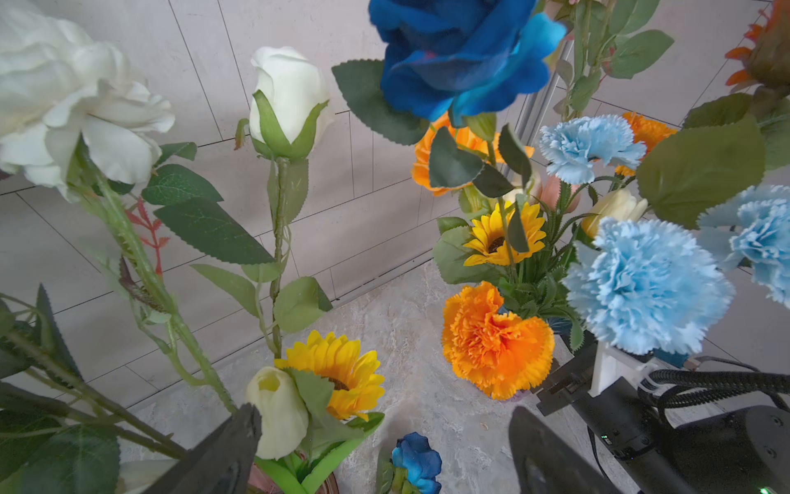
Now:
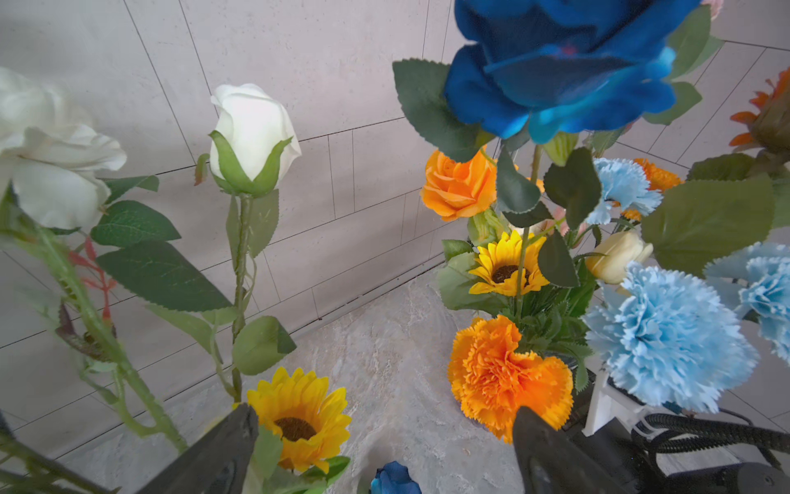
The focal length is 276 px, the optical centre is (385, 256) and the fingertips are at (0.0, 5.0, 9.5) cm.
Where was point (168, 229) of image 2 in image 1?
[211, 192]
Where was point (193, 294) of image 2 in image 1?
[241, 249]
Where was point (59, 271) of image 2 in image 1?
[119, 225]
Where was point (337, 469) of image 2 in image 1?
[373, 423]
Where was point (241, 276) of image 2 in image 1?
[279, 238]
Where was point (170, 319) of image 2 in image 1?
[216, 280]
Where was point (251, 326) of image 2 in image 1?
[290, 287]
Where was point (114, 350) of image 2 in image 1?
[167, 303]
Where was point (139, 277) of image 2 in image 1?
[193, 230]
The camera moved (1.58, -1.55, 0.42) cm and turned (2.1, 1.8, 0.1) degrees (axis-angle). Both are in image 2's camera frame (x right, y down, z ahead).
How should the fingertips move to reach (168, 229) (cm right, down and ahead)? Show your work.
Match in image 1: (211, 192)
Lens distortion: small
Without the rotation = (211, 192) rotated by (-2.1, -1.8, -0.1) degrees = (200, 202)
Parallax in x = 200 - 168 = 32 px
Pixels from centre = 200 - 385 = -185 px
Depth = (focal length * move right - pixels from centre * move ahead) / parallax = (276 * 1.58 - (-185) * 0.42) / 32 = (436.08 - (-77.7)) / 32 = 513.78 / 32 = 16.1 cm
Right of the camera = (x - centre x) * depth / focal length = (168 - 385) * 16.1 / 276 = -12.7 cm
Down from the camera = (y - centre y) * depth / focal length = (229 - 256) * 16.1 / 276 = -1.6 cm
Offset = (right, down, depth) - fingertips = (-12.7, -1.6, 16.1) - (0.0, 5.0, 9.5) = (-12.7, -6.6, 6.6) cm
Between the fingers? no
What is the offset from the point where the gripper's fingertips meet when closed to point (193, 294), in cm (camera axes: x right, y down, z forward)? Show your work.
Match in image 1: (241, 249)
Lens distortion: small
Without the rotation = (241, 249) rotated by (-2.1, -1.8, -0.1) degrees = (230, 259)
Parallax in x = 230 - 193 = 37 px
Pixels from centre = 230 - 385 = -155 px
Depth = (focal length * move right - pixels from centre * move ahead) / parallax = (276 * 1.58 - (-155) * 0.42) / 37 = (436.08 - (-65.1)) / 37 = 501.18 / 37 = 13.5 cm
Right of the camera ~ -9.4 cm
Down from the camera ~ 1.7 cm
Offset = (right, down, depth) - fingertips = (-9.4, 1.7, 13.5) - (0.0, 5.0, 9.5) = (-9.4, -3.3, 4.0) cm
Between the fingers? no
